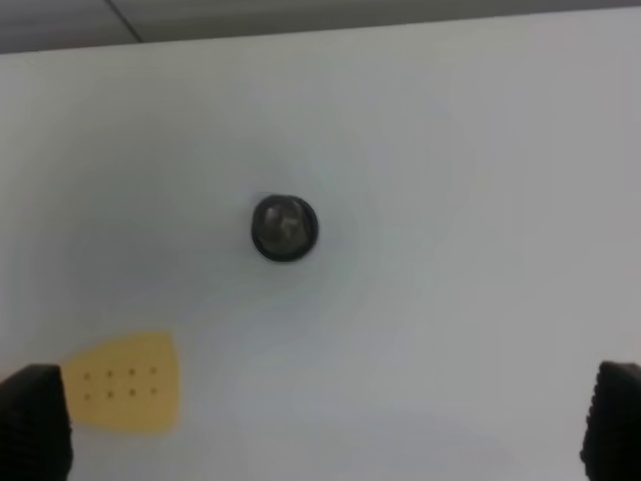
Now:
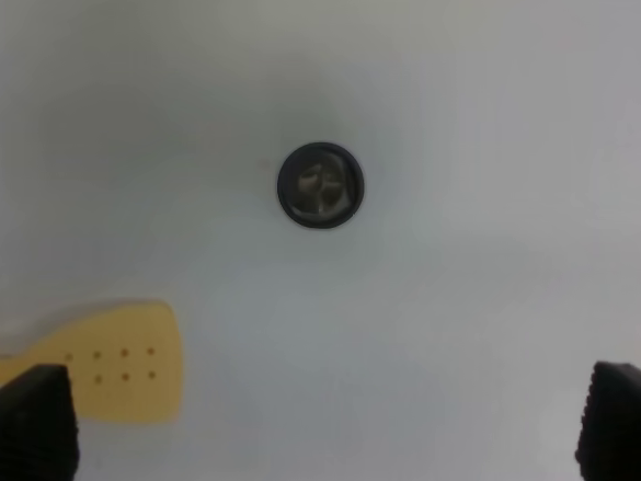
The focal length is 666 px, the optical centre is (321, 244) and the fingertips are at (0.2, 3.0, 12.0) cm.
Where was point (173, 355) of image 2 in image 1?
[172, 374]
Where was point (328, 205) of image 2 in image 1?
[291, 236]
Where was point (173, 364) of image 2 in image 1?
[172, 381]
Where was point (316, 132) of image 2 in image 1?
[275, 183]
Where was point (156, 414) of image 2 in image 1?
[157, 424]
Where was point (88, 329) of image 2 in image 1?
[102, 353]
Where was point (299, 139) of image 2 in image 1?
[264, 190]
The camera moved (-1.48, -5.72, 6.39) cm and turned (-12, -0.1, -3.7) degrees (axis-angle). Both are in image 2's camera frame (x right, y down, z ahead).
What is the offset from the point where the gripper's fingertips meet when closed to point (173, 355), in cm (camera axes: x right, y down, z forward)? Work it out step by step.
Same point in image 1: (172, 374)
Lens distortion: small
Without the rotation = (172, 374) rotated by (12, 0.1, 3.7) degrees = (172, 223)
Shift in y = 223 - 355 = -132 px
Pixels from centre = 223 - 244 = -21 px
Depth = (focal length × move down - pixels from centre × move ahead) / shift = (666 × (-5.72) - (-21) × 6.39) / (-132) = (-3809.52 - (-134.19)) / (-132) = -3675.33 / (-132) = 27.8 cm
Right of the camera = (x - centre x) × depth / focal length = (173 - 321) × 27.8 / 666 = -6.2 cm
Down from the camera = (y - centre y) × depth / focal length = (355 - 244) × 27.8 / 666 = 4.6 cm
From the fingertips = (right, down, depth) - fingertips = (-6.2, 4.6, 27.8) - (0.2, 3.0, 12.0) = (-6.4, 1.6, 15.8) cm
If I closed now, would that point be between the fingertips? no
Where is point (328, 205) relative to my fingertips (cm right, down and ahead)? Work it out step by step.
Same point in image 1: (291, 236)
Lens distortion: small
Without the rotation = (291, 236) rotated by (12, 0.1, 3.7) degrees = (297, 92)
Shift in y = 92 - 205 = -113 px
Pixels from centre = 92 - 244 = -152 px
Depth = (focal length × move down - pixels from centre × move ahead) / shift = (666 × (-5.72) - (-152) × 6.39) / (-113) = (-3809.52 - (-971.28)) / (-113) = -2838.24 / (-113) = 25.1 cm
Right of the camera = (x - centre x) × depth / focal length = (328 - 321) × 25.1 / 666 = 0.3 cm
Down from the camera = (y - centre y) × depth / focal length = (205 - 244) × 25.1 / 666 = -1.5 cm
From the fingertips = (right, down, depth) - fingertips = (0.3, -1.5, 25.1) - (0.2, 3.0, 12.0) = (0.1, -4.5, 13.1) cm
If I closed now, would that point be between the fingertips? no
